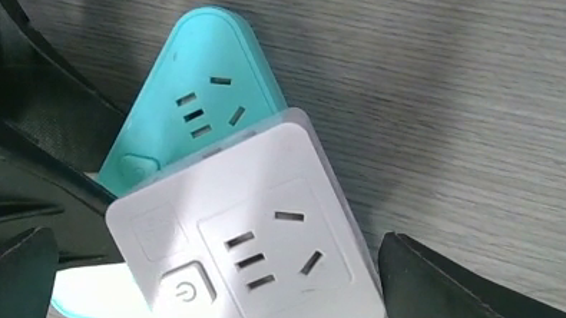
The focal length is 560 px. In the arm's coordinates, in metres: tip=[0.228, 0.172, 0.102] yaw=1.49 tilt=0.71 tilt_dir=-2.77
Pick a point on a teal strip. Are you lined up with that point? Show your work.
Teal strip: at (195, 98)
Spot straight below the gripper: (215, 243)
Offset right in the picture ≈ -0.030 m
Offset up in the picture ≈ 0.032 m
Picture right, in the arm's axes = (cos(yaw), sin(yaw)) = (cos(1.49), sin(1.49)) = (0.081, 0.997)
Picture up, in the arm's axes = (-sin(yaw), cos(yaw)) = (-0.997, 0.081)
Move = offset right × picture right + offset up × picture up = -0.030 × (0.081, 0.997) + 0.032 × (-0.997, 0.081) = (-0.034, -0.027) m
Goal = tip + move = (0.228, 0.172) + (-0.034, -0.027) = (0.194, 0.145) m
Distance to move = √((-0.034)² + (-0.027)²) = 0.043 m
Lined up (within 0.02 m)? 0.043 ≥ 0.02, so no
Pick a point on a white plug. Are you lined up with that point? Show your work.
White plug: at (245, 248)
Spot straight below the gripper: (215, 243)
Offset right in the picture ≈ 0.008 m
Offset up in the picture ≈ 0.000 m
Picture right, in the arm's axes = (cos(yaw), sin(yaw)) = (cos(1.49), sin(1.49)) = (0.081, 0.997)
Picture up, in the arm's axes = (-sin(yaw), cos(yaw)) = (-0.997, 0.081)
Move = offset right × picture right + offset up × picture up = 0.008 × (0.081, 0.997) + 0.000 × (-0.997, 0.081) = (0.001, 0.008) m
Goal = tip + move = (0.228, 0.172) + (0.001, 0.008) = (0.229, 0.180) m
Distance to move = √(0.001² + 0.008²) = 0.008 m
Lined up (within 0.02 m)? 0.008 < 0.02, so yes
